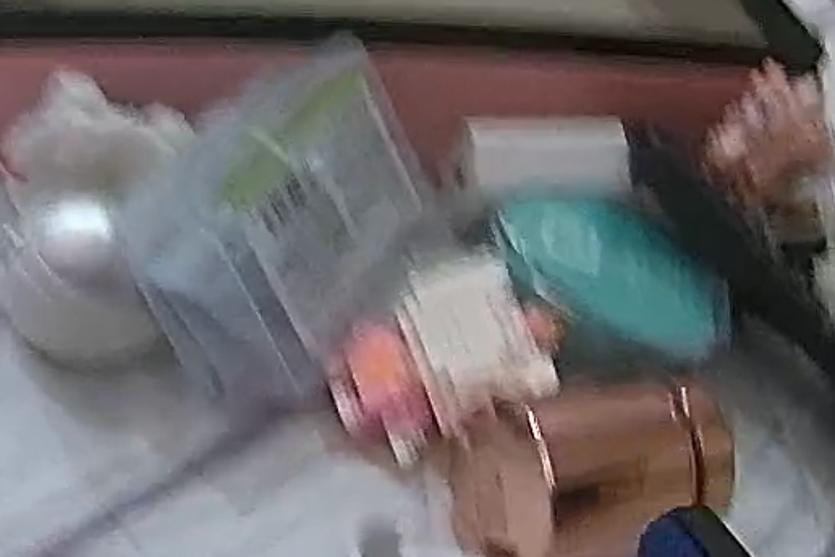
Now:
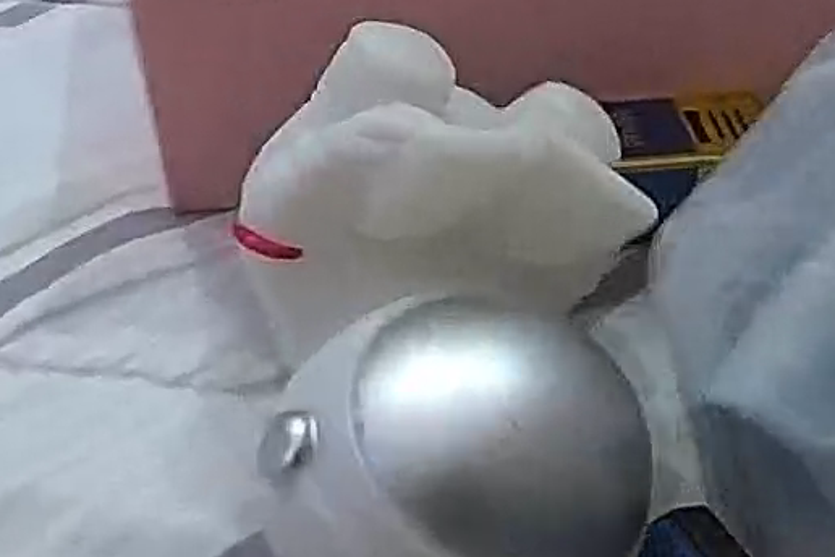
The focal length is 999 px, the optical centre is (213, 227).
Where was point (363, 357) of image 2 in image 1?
[34, 211]
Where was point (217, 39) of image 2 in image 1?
[5, 83]
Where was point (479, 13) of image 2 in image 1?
[134, 80]
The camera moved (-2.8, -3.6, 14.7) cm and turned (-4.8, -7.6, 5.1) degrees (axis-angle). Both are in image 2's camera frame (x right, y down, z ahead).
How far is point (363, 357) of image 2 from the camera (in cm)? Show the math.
In image 1: (34, 211)
Lens distortion: small
Without the rotation = (34, 211) rotated by (4.8, 7.6, -5.1) degrees = (163, 138)
Shift in y = 138 - 357 = -219 px
Pixels from centre = 138 - 227 = -89 px
Depth = (focal length * move down - pixels from centre * move ahead) / shift = (999 * (-3.6) - (-89) * 14.7) / (-219) = (-3596.4 - (-1308.3)) / (-219) = -2288.1 / (-219) = 10.4 cm
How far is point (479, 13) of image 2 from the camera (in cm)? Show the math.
In image 1: (134, 80)
Lens distortion: too large to triangulate
Depth: about 13.9 cm
